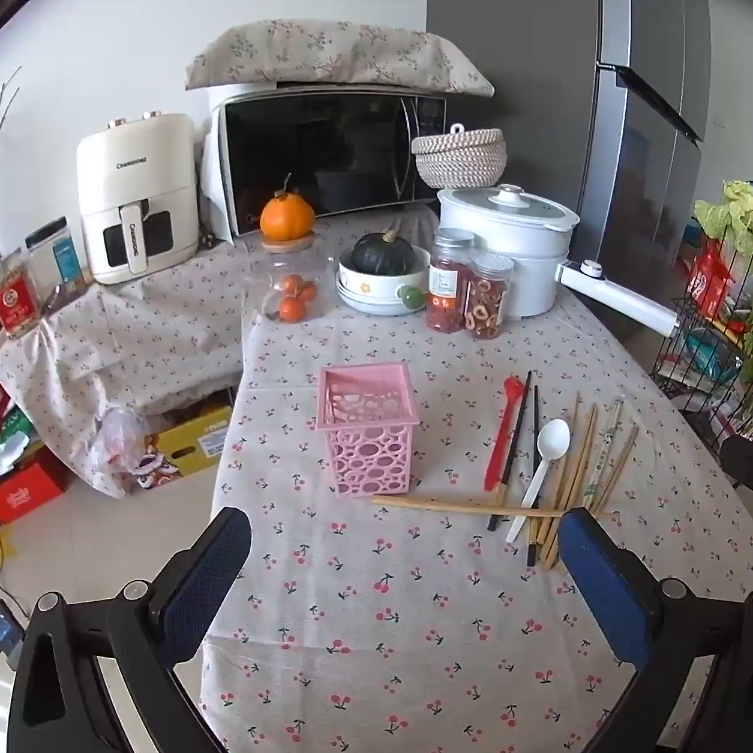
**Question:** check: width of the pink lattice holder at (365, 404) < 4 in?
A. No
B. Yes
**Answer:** B.

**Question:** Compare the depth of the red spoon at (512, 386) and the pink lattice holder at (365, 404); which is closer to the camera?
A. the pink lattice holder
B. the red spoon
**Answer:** A.

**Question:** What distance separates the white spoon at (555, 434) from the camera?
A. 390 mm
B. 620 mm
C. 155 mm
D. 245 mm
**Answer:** A.

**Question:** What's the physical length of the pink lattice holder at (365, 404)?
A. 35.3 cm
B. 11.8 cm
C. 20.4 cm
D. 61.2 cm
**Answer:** B.

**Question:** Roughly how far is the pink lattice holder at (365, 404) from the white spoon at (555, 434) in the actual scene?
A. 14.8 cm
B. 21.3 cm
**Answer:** B.

